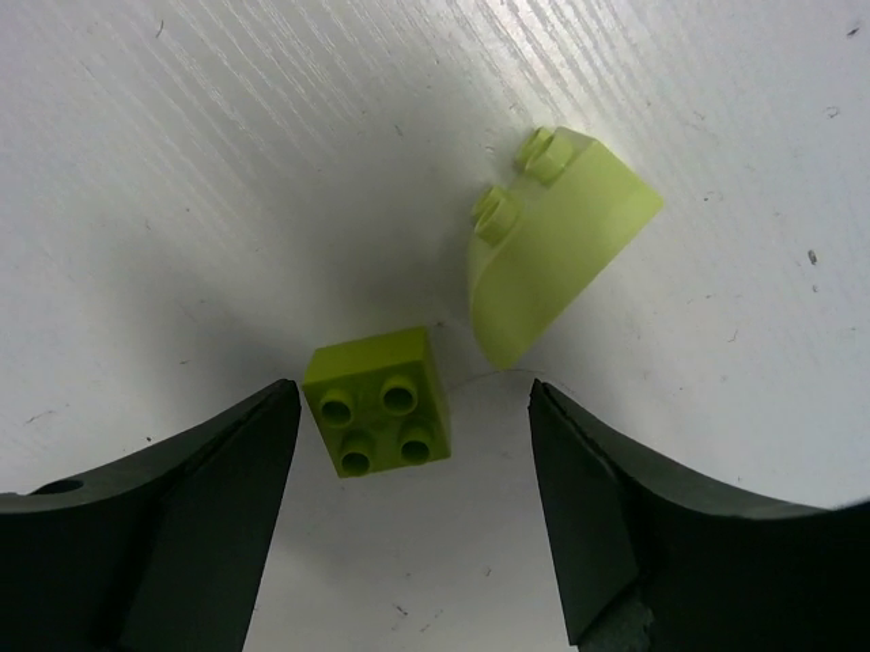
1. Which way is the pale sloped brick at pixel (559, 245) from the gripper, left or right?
right
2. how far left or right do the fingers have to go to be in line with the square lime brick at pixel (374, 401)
left 9 mm
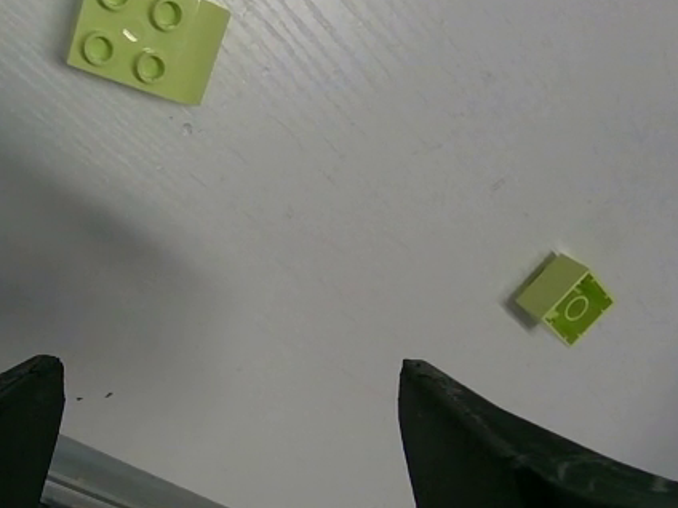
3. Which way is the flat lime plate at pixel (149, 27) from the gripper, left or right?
left
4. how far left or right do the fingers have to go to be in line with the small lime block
right 155 mm
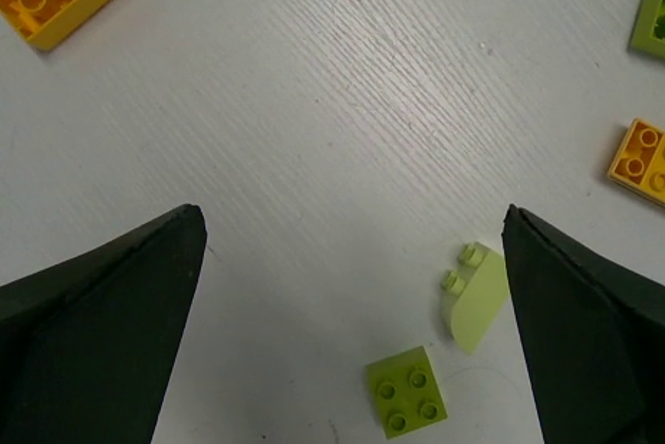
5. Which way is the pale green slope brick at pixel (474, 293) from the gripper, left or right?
right
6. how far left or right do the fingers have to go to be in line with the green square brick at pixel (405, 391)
right 20 mm
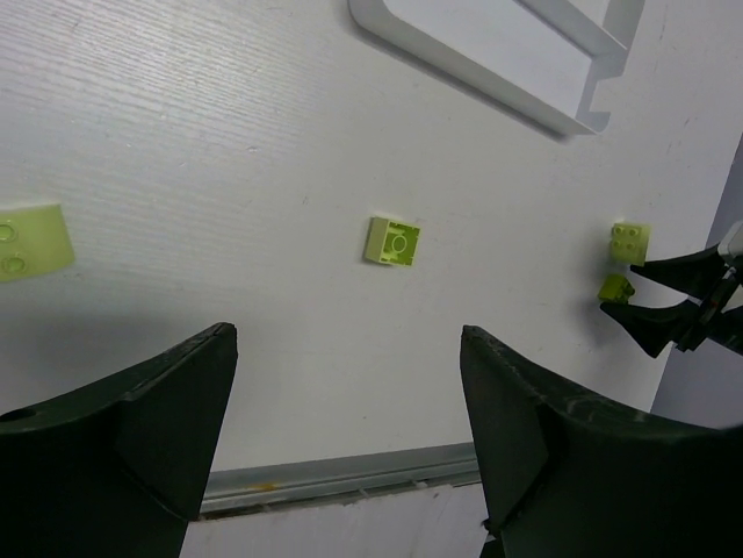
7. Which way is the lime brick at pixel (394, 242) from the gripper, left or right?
right
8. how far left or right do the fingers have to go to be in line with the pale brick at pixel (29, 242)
left 158 mm
